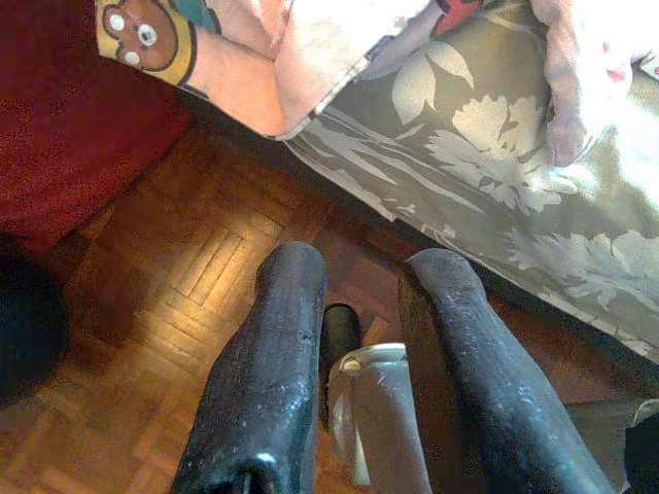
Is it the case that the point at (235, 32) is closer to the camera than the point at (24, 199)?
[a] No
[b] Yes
[b]
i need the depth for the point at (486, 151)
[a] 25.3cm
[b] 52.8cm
[a]
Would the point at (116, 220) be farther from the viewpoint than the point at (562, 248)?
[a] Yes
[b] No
[a]
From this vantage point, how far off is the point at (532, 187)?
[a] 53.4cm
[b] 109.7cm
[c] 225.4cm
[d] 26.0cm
[d]
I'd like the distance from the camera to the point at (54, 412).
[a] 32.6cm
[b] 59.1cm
[b]
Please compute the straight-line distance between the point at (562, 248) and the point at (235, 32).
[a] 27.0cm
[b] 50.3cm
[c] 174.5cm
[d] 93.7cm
[a]
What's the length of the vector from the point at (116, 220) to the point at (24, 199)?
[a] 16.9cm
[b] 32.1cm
[a]
